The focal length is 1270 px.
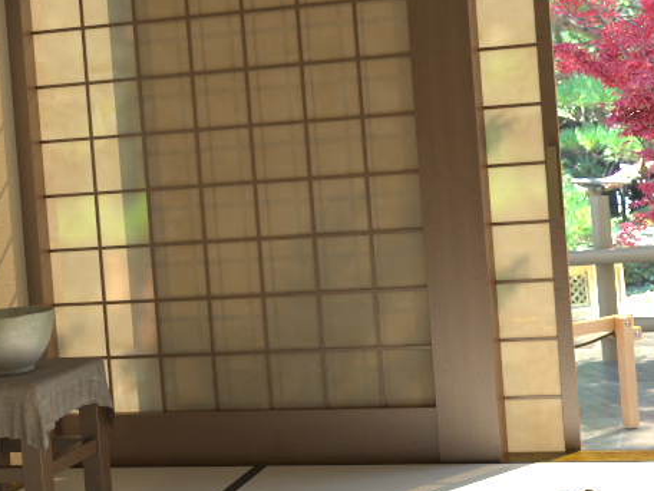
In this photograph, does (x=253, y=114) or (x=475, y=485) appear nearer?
(x=475, y=485)

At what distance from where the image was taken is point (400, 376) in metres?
5.51

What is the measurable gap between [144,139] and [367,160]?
1040 millimetres

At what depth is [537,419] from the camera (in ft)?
17.9

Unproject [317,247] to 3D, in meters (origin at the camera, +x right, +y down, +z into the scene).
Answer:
(-0.04, 0.01, 5.56)

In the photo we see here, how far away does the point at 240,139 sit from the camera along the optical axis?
561 cm

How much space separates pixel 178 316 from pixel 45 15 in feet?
4.93

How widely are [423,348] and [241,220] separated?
980mm

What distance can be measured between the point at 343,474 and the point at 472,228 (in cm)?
115

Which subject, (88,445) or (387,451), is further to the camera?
(387,451)

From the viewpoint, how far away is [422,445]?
5.46 meters

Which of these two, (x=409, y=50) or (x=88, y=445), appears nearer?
(x=88, y=445)

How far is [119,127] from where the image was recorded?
577cm

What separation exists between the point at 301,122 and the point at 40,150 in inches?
49.5

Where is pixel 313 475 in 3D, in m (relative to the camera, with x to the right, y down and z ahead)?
(-0.05, 0.95, 5.35)

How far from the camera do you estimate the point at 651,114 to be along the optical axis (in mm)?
8133

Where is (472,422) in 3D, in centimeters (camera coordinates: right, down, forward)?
(61, 74, 534)

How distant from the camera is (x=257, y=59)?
5.55 m

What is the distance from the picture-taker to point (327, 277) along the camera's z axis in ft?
18.2

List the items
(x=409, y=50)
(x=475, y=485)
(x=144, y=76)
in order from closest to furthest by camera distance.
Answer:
(x=475, y=485), (x=409, y=50), (x=144, y=76)

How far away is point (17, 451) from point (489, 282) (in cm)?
202

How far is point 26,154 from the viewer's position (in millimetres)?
5814

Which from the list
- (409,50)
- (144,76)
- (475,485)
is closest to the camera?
(475,485)
